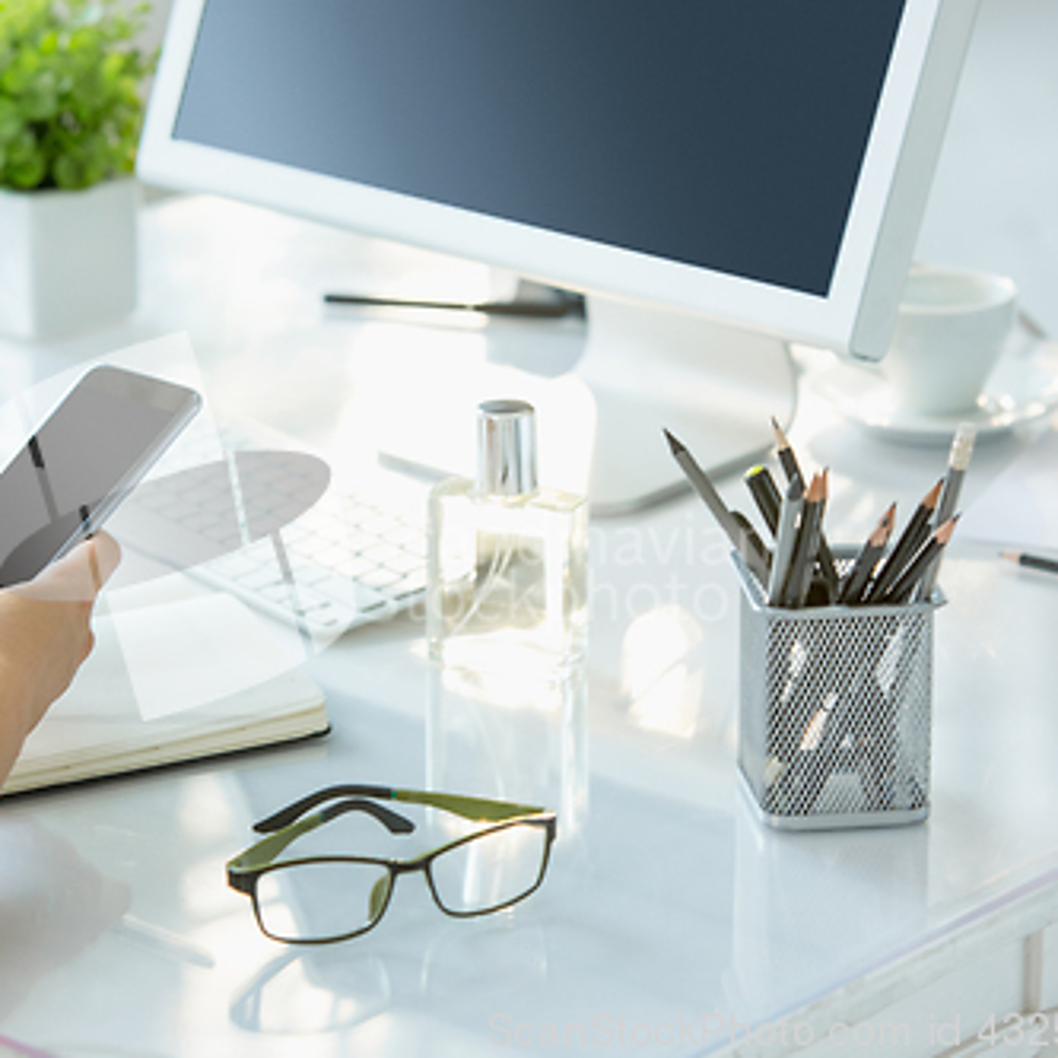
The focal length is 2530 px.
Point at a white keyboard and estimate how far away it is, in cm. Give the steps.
Position in the image: (319, 541)
Endpoints: (122, 509), (424, 563)
Size in the image = √((424 - 122)² + (563 - 509)²) = 307 px
Real size ≈ 14.7 cm
Depth = focal length · real size / size in the image = 2530 · 14.7 / 307 = 121.1 cm
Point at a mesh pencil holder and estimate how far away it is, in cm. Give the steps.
Position in the image: (834, 710)
Endpoints: (840, 560), (849, 824)
Size in the image = √((849 - 840)² + (824 - 560)²) = 264 px
Real size ≈ 10.4 cm
Depth = focal length · real size / size in the image = 2530 · 10.4 / 264 = 99.7 cm
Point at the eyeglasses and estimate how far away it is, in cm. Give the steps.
Position in the image: (370, 881)
Endpoints: (230, 884), (554, 840)
Size in the image = √((554 - 230)² + (884 - 840)²) = 327 px
Real size ≈ 12.7 cm
Depth = focal length · real size / size in the image = 2530 · 12.7 / 327 = 98.3 cm
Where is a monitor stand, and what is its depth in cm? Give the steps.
Position in the image: (624, 408)
Endpoints: (386, 443), (795, 382)
Size in the image = √((795 - 386)² + (443 - 382)²) = 414 px
Real size ≈ 22.6 cm
Depth = focal length · real size / size in the image = 2530 · 22.6 / 414 = 138.1 cm
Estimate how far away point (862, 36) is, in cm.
108.3
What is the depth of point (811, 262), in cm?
110.5
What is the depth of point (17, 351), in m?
1.526
